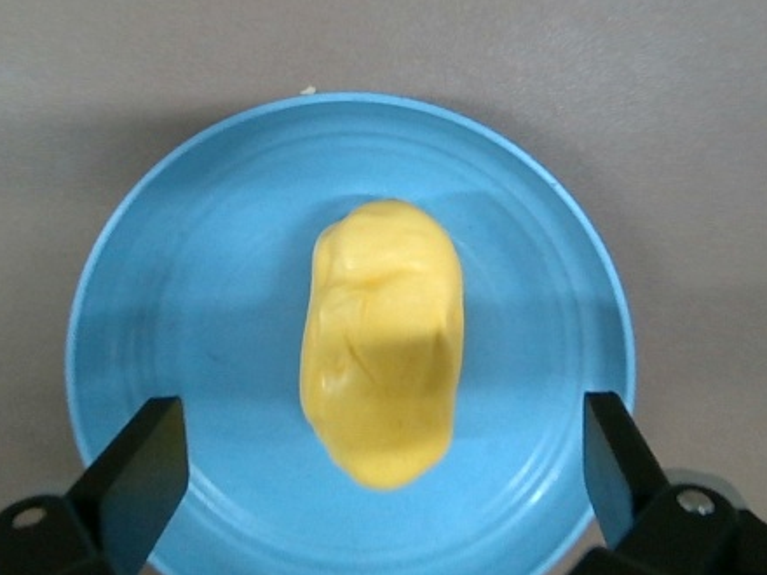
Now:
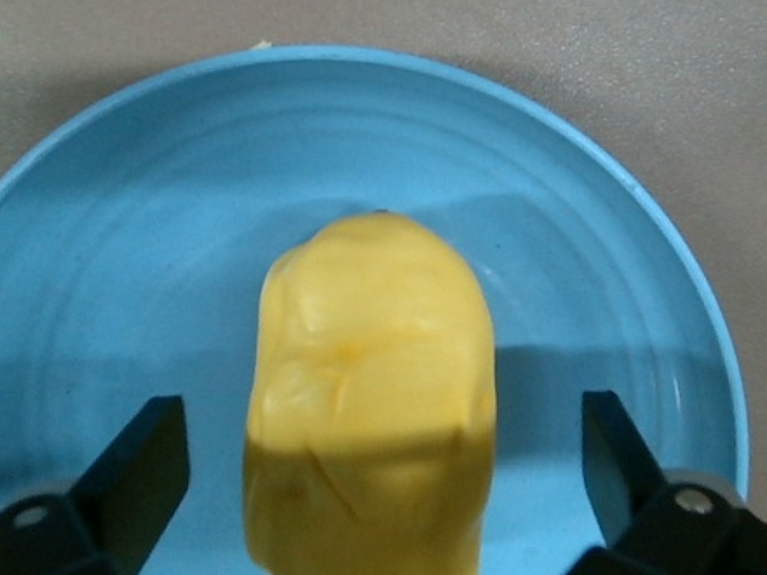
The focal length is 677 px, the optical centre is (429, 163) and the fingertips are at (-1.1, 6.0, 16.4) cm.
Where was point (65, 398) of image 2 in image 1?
[169, 333]
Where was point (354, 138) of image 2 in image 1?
[371, 153]
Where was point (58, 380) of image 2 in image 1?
[164, 320]
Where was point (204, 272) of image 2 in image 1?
[268, 245]
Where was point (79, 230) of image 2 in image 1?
[183, 216]
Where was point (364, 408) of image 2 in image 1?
[381, 315]
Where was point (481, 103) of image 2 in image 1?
[457, 130]
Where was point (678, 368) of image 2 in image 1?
[592, 311]
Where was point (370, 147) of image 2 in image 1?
[382, 159]
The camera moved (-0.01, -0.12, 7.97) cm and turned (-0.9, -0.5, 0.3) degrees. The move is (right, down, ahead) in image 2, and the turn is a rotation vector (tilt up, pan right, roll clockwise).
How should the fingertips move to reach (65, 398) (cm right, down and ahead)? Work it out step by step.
Match in image 1: (169, 333)
Lens distortion: small
Without the rotation = (169, 333) rotated by (0.9, 0.5, -0.3) degrees = (178, 323)
Parallax in x = 178 - 65 = 113 px
Pixels from centre = 178 - 429 = -251 px
Depth = (focal length · move right - pixels from centre · move ahead) / parallax = (677 · (-0.01) - (-251) · 7.97) / 113 = (-6.77 - (-2000.47)) / 113 = 1993.7 / 113 = 17.6 cm
Right of the camera ≈ -9.6 cm
Down from the camera ≈ 6.2 cm
Offset = (right, down, depth) - fingertips = (-9.6, 6.2, 17.6) - (-1.1, 6.0, 16.4) = (-8.5, 0.2, 1.2) cm
Between the fingers? no
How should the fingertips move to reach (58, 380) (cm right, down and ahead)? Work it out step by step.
Match in image 1: (164, 320)
Lens distortion: small
Without the rotation = (164, 320) rotated by (0.9, 0.5, -0.3) degrees = (172, 310)
Parallax in x = 172 - 58 = 114 px
Pixels from centre = 172 - 429 = -257 px
Depth = (focal length · move right - pixels from centre · move ahead) / parallax = (677 · (-0.01) - (-257) · 7.97) / 114 = (-6.77 - (-2048.29)) / 114 = 2041.52 / 114 = 17.9 cm
Right of the camera = (x - centre x) · depth / focal length = (58 - 429) · 17.9 / 677 = -9.8 cm
Down from the camera = (y - centre y) · depth / focal length = (380 - 163) · 17.9 / 677 = 5.7 cm
Offset = (right, down, depth) - fingertips = (-9.8, 5.7, 17.9) - (-1.1, 6.0, 16.4) = (-8.7, -0.3, 1.5) cm
Between the fingers? no
